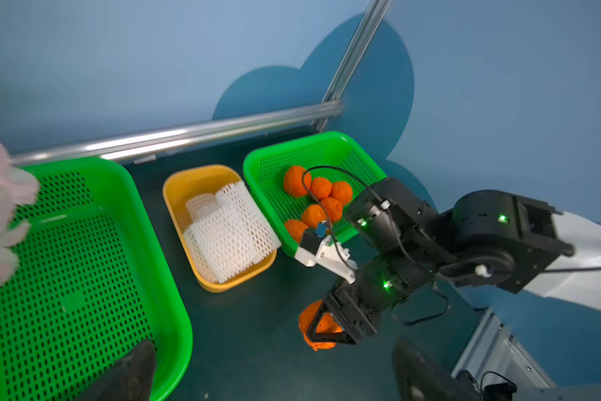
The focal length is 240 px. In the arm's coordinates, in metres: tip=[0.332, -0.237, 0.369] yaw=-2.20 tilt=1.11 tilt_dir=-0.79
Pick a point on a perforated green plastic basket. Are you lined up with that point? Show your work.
Perforated green plastic basket: pixel (34, 336)
Where the gripper would land, going straight down: (204, 369)
Offset right in the image ≈ -0.237 m
Offset up in the image ≈ 0.033 m
Image right, in the arm's axes = (cos(yaw), sin(yaw)) = (cos(-2.20), sin(-2.20)) = (-0.589, -0.808)
Image up, in the arm's axes = (-sin(yaw), cos(yaw)) = (0.808, -0.589)
Move = offset right × image right + offset up × image up = -0.237 × (-0.589, -0.808) + 0.033 × (0.808, -0.589) = (0.166, 0.172) m
New position = tip + move = (0.332, -0.237) + (0.166, 0.172) = (0.498, -0.065) m
Distance to move = √(0.166² + 0.172²) = 0.239 m
Lined up (within 0.02 m)? 0.239 ≥ 0.02, so no
